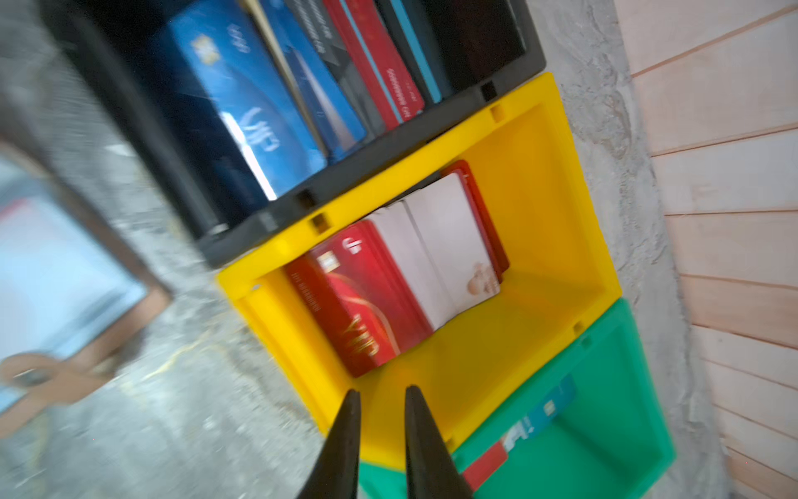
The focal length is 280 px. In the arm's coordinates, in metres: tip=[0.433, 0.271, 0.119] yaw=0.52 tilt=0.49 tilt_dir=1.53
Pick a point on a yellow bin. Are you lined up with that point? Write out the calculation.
Yellow bin: at (478, 359)
Going straight down, the gripper lands at: (339, 321)
Offset right in the picture ≈ 0.071 m
Offset up in the picture ≈ -0.013 m
Picture right, in the arm's axes = (cos(yaw), sin(yaw)) = (cos(0.52), sin(0.52)) = (0.868, 0.497)
Picture up, in the arm's axes = (-sin(yaw), cos(yaw)) = (-0.497, 0.868)
Move = offset right · picture right + offset up · picture up = 0.071 · (0.868, 0.497) + (-0.013) · (-0.497, 0.868) = (0.068, 0.024) m
Target = tip + move = (0.433, 0.271) + (0.068, 0.024) = (0.501, 0.295) m
Length of the move = √(0.068² + 0.024²) = 0.072 m
Lined up (within 0.02 m)? 0.072 ≥ 0.02, so no
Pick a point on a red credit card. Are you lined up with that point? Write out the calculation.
Red credit card: at (372, 50)
Going straight down, the gripper lands at: (339, 321)
Offset right in the picture ≈ 0.019 m
Offset up in the picture ≈ 0.153 m
Picture right, in the arm's axes = (cos(yaw), sin(yaw)) = (cos(0.52), sin(0.52)) = (0.868, 0.497)
Picture up, in the arm's axes = (-sin(yaw), cos(yaw)) = (-0.497, 0.868)
Move = offset right · picture right + offset up · picture up = 0.019 · (0.868, 0.497) + 0.153 · (-0.497, 0.868) = (-0.060, 0.142) m
Target = tip + move = (0.433, 0.271) + (-0.060, 0.142) = (0.373, 0.413) m
Length of the move = √((-0.060)² + 0.142²) = 0.154 m
Lined up (within 0.02 m)? 0.154 ≥ 0.02, so no
